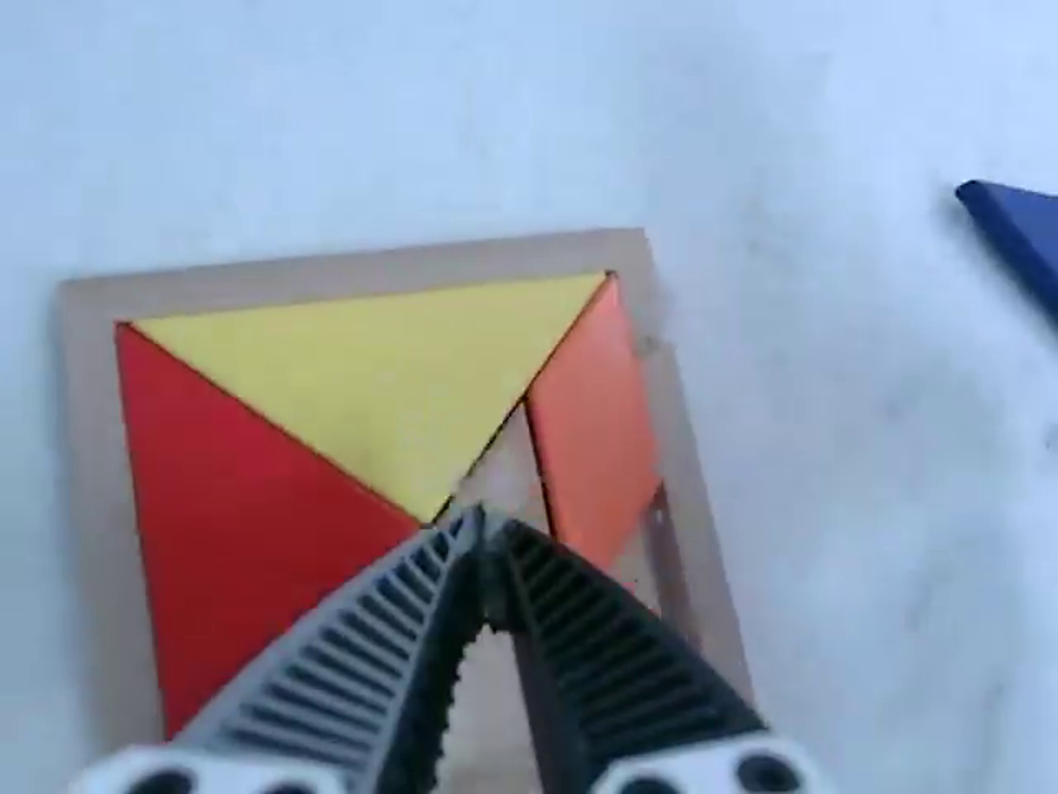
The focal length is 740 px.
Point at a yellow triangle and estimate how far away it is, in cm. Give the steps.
Pixel: (372, 373)
Endpoints: (368, 297), (389, 499)
Size in the image = √((389 - 368)² + (499 - 297)²) = 203 px
Real size ≈ 4.0 cm
Distance = focal length · real size / size in the image = 740 · 4.0 / 203 = 14.6 cm
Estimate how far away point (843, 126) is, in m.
0.192
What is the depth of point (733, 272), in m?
0.178
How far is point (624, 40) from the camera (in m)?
0.182
